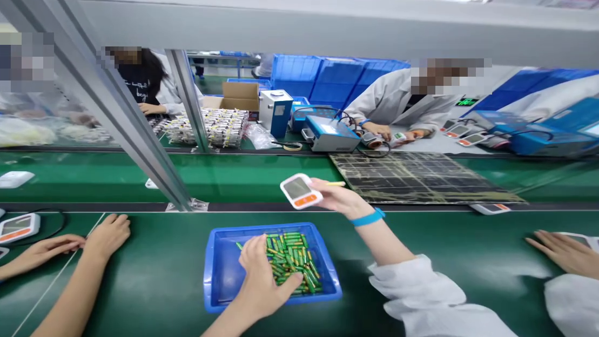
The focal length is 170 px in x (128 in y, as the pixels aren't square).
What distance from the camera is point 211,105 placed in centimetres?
133.9

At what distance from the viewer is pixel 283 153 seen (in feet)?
2.52

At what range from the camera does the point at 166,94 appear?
79.5cm

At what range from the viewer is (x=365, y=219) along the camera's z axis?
13.97 inches

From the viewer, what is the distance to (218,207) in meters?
0.46

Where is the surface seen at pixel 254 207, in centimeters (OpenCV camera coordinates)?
(-13.4, 15.7, 48.8)

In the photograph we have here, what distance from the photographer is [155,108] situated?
0.74m

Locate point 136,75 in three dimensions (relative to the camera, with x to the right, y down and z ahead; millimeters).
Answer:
(-773, -601, 691)

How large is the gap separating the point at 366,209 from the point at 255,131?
648 mm

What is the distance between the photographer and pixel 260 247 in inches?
10.51

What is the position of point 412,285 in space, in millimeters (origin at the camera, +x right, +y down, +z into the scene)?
(175, 249, 309)

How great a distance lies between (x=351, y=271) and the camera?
469 millimetres

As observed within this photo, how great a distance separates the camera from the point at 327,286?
1.177ft

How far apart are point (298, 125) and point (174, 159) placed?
665mm

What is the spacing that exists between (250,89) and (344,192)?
1449 millimetres
